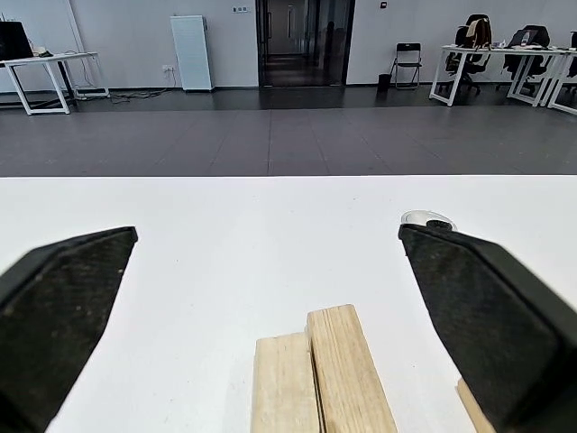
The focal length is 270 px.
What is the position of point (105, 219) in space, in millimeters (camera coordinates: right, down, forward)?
(-237, -10, 360)

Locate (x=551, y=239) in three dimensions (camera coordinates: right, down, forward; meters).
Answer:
(0.309, 0.015, 0.316)

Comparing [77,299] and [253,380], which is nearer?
[77,299]

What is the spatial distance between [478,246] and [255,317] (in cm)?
19.0

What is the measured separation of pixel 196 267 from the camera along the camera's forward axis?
0.913 ft

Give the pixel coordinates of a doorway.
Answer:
[303, 41]

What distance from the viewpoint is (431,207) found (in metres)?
0.375

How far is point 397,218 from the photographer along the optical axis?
1.153 feet

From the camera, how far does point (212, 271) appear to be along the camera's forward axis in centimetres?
27.4

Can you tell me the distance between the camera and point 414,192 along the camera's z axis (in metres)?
0.411

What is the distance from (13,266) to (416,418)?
7.92 inches

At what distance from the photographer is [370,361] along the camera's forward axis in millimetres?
170

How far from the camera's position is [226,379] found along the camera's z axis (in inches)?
7.23

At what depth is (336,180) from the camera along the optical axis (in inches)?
17.62

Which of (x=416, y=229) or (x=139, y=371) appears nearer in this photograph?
(x=416, y=229)

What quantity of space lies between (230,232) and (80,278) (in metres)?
0.262

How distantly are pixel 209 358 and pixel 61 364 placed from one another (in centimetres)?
14.6

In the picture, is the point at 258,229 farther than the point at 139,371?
Yes
